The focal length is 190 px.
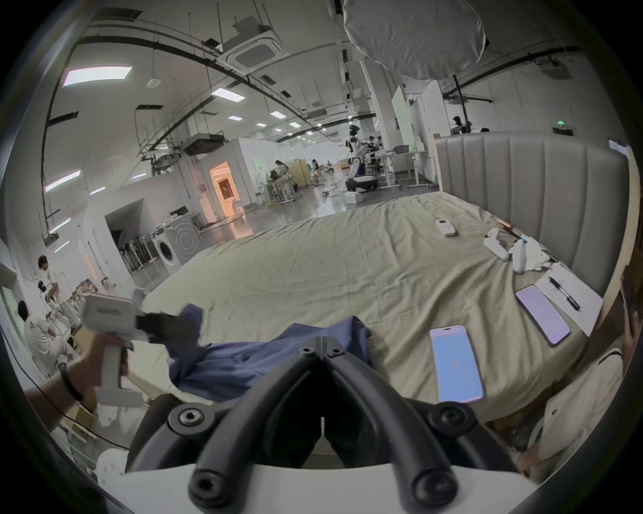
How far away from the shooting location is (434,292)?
384 millimetres

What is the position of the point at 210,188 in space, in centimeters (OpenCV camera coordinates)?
(-469.5, -292.0, 684.0)

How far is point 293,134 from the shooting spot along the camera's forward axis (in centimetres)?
677.4

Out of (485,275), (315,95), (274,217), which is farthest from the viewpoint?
(315,95)

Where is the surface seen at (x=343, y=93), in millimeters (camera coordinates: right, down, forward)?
(888, -6816, 5965)

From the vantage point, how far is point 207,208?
6.942 meters

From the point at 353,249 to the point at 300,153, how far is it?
773.3 cm

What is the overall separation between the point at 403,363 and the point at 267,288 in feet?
1.527

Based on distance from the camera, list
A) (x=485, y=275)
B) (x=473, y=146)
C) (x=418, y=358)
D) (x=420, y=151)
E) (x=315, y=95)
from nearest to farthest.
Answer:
(x=418, y=358) → (x=485, y=275) → (x=473, y=146) → (x=420, y=151) → (x=315, y=95)

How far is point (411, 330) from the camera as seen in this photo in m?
0.321

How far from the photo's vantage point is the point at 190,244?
8.360 ft

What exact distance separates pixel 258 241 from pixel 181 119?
5885mm

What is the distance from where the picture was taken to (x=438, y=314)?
1.081 feet

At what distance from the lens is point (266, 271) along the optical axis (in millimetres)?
718

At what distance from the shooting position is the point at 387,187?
380.9cm

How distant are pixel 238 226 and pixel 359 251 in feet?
16.176

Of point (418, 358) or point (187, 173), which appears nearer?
point (418, 358)

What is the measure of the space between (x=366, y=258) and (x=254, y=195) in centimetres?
738.3

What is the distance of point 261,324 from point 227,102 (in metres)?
8.427

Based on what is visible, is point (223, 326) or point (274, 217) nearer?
point (223, 326)

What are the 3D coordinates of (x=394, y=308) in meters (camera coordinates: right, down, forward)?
(0.158, 0.111, 0.387)

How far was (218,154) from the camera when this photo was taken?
630.2 centimetres

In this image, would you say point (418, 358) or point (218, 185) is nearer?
point (418, 358)
